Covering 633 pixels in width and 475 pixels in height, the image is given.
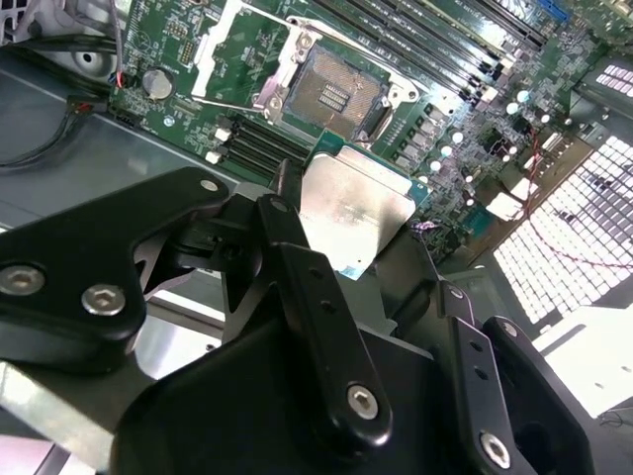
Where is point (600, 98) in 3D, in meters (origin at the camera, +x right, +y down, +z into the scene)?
(0.190, -0.091, 0.257)

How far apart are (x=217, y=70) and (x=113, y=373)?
250mm

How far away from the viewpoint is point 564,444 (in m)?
0.083

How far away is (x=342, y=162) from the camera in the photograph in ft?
0.444

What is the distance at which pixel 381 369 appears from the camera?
3.18 inches

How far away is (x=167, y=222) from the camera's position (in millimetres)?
85

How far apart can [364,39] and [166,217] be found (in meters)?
0.218

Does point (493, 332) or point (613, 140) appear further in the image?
point (613, 140)

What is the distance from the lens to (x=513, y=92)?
0.885 ft

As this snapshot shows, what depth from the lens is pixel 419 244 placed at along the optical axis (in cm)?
14.2

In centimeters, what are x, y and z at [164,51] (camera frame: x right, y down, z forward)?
(-10.2, -12.4, 26.3)

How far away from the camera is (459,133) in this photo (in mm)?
284

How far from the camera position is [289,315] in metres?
0.078

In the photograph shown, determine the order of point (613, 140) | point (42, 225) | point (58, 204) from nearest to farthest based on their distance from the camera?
1. point (42, 225)
2. point (58, 204)
3. point (613, 140)

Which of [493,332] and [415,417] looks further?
[493,332]

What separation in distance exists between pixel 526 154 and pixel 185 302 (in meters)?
0.260

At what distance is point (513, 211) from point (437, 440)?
0.263 meters
